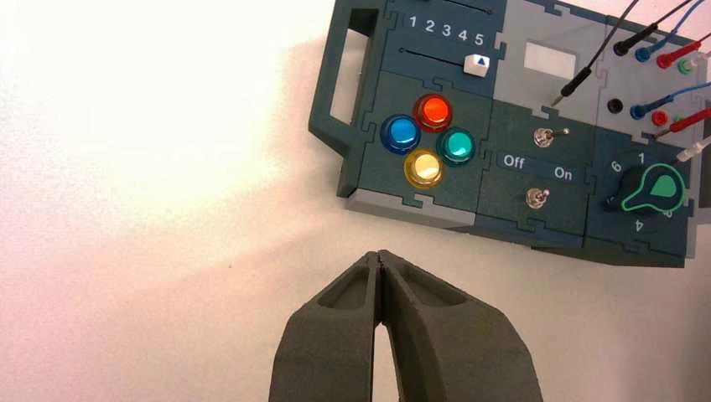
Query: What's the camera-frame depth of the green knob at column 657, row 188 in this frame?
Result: 29.9 cm
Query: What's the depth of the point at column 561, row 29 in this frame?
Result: 32.6 cm
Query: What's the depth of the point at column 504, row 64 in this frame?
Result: 31.4 cm
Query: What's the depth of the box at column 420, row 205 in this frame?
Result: 29.0 cm
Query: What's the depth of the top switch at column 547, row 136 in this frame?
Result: 31.0 cm
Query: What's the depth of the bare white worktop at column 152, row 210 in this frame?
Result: 33.6 cm
